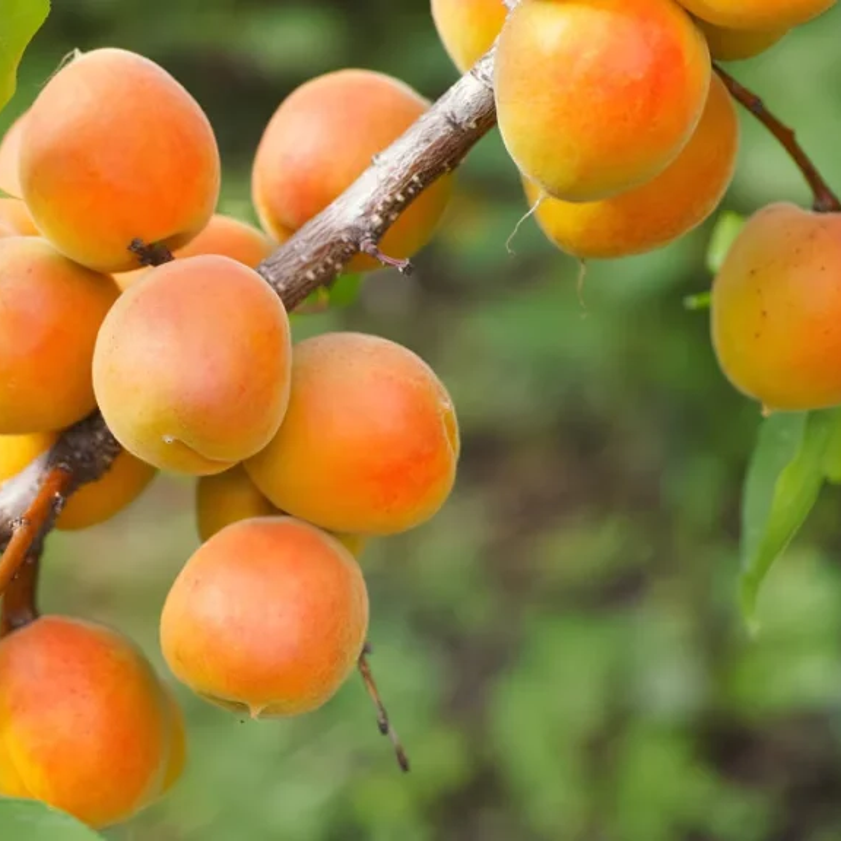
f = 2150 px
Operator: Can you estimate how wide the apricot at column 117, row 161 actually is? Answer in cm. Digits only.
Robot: 4.4
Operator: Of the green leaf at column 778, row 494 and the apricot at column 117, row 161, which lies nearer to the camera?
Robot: apricot
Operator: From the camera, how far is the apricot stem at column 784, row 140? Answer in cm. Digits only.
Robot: 49.4
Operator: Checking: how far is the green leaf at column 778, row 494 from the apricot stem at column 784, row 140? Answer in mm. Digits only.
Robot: 85
